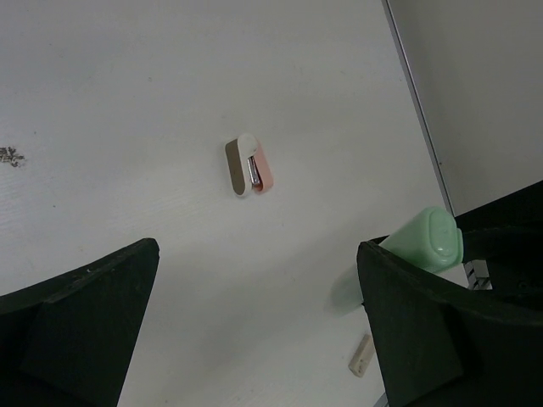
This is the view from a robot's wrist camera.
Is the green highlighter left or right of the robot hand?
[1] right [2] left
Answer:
[1]
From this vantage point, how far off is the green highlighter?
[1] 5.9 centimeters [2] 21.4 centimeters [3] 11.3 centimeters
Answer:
[3]
